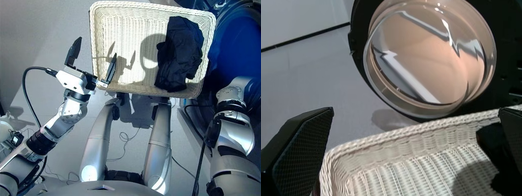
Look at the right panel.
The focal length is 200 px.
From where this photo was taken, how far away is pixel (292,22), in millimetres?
1560 millimetres.
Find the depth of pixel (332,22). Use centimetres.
171.7 centimetres.
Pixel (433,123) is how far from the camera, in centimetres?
35.3 centimetres.
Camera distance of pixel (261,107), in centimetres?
104.5 centimetres.
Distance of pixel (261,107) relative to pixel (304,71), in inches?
13.5 inches.
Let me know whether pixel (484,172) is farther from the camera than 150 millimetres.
Yes.
